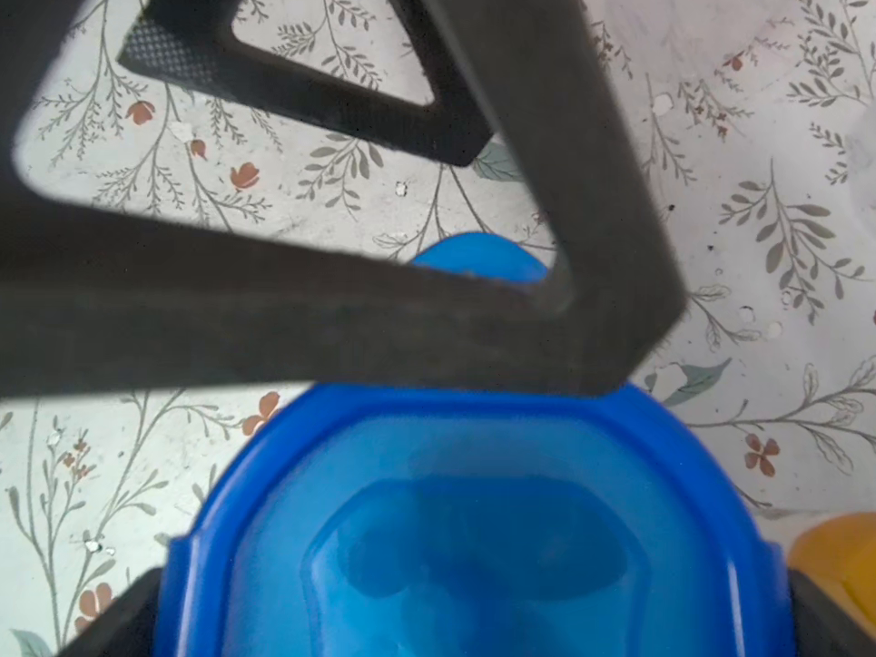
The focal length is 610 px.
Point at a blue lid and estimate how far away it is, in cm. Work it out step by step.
Location: (477, 633)
Edge pixels: (161, 601), (788, 601)
Apparent size = 788 - 161 = 627 px
Actual size ~ 8.3 cm
Depth = focal length * actual size / apparent size = 610 * 8.3 / 627 = 8.1 cm
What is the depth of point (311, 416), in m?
0.085
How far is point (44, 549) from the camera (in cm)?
21.5
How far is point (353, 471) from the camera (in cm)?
8.3
